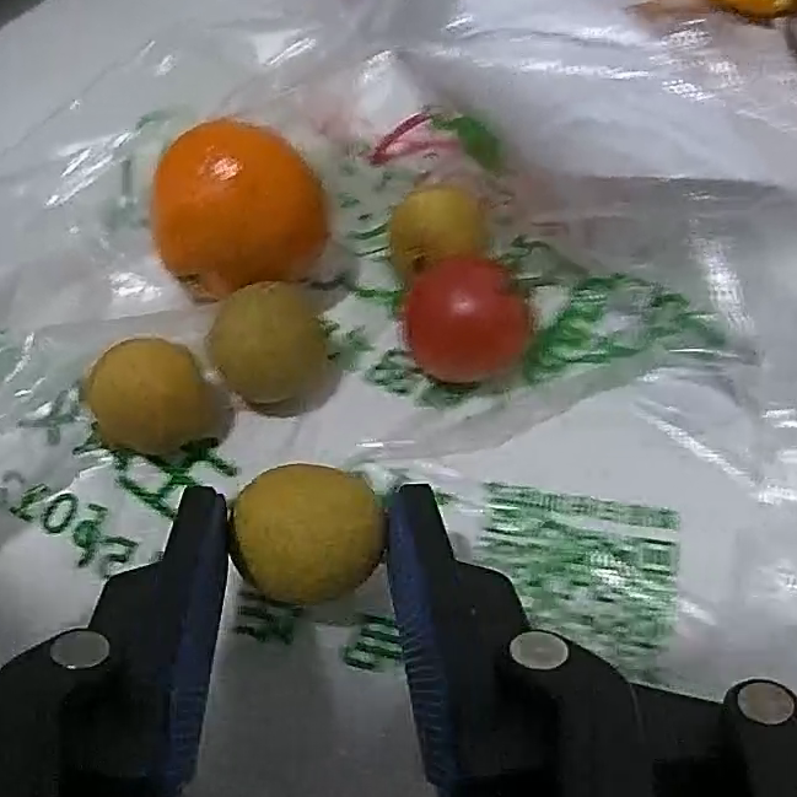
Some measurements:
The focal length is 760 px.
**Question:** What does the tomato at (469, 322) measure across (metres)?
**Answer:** 0.026 m

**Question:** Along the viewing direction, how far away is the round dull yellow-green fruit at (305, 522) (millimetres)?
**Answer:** I'd say 113 mm.

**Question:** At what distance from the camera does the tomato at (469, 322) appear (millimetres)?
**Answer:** Roughly 153 mm.

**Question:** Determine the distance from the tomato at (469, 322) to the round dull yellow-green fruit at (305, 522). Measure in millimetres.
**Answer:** Looks like 61 mm.

